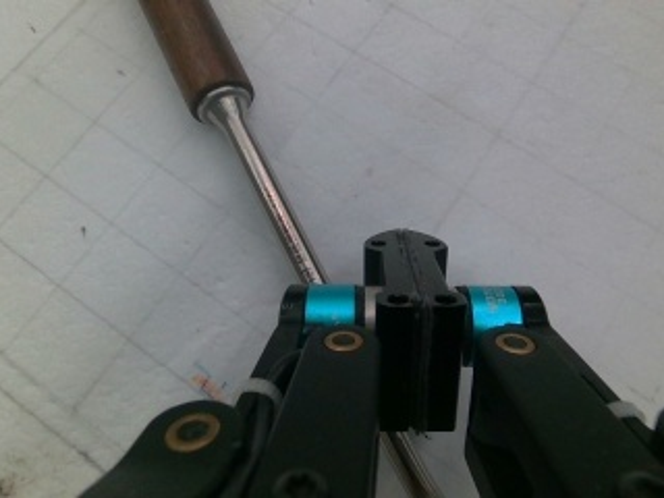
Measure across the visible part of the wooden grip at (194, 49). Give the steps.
Real size ≈ 1.6 cm
Opposite edges: (169, 61), (225, 35)
Size in the image = √((225 − 169)² + (61 − 35)²) = 62 px
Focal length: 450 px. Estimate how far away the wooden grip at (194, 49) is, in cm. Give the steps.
Distance from the camera = focal length × real size / size in the image = 450 × 1.6 / 62 = 11.6 cm
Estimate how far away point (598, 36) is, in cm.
13.1
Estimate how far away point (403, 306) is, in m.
0.074
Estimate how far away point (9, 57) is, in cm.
12.9
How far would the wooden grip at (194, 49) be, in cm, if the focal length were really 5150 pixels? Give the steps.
Distance from the camera = focal length × real size / size in the image = 5150 × 1.6 / 62 = 132.9 cm
